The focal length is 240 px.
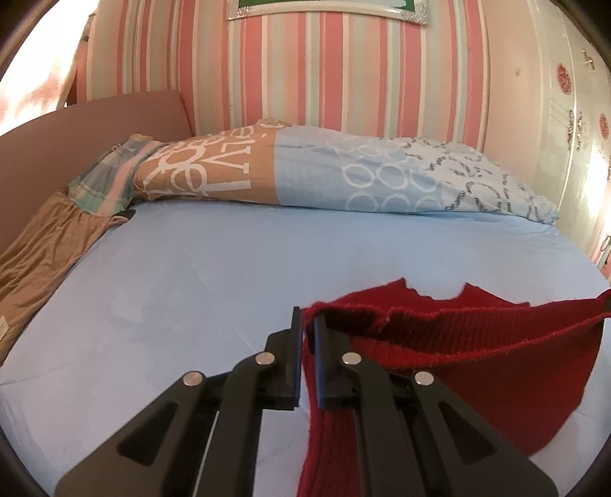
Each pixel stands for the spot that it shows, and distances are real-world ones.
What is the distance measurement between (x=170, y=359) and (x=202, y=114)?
5.535ft

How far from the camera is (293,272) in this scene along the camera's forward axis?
435mm

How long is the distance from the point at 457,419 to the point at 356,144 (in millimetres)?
827

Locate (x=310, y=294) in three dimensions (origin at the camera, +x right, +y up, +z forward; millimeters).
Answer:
(8, -73, 385)

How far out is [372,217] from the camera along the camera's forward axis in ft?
2.05

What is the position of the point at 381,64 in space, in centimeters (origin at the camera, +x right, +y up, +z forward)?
(48.5, 120.0, 110.1)

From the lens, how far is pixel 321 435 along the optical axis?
0.613 ft

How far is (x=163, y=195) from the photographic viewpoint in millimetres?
740

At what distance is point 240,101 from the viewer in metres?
1.33

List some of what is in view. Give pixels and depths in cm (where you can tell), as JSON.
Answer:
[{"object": "bed", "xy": [191, 275], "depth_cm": 41.9}, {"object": "red sweater", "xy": [477, 367]}, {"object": "pillow", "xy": [344, 172], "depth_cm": 62.2}, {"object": "brown cloth", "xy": [42, 237]}]

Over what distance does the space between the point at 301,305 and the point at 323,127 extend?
137.9cm

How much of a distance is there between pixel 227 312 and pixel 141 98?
145.6 centimetres

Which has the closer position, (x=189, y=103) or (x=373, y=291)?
(x=373, y=291)

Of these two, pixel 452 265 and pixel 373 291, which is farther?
pixel 452 265

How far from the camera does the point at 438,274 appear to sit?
16.56 inches

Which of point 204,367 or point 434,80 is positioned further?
point 434,80

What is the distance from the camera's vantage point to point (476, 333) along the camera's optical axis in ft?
0.39

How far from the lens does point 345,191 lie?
62.3 cm
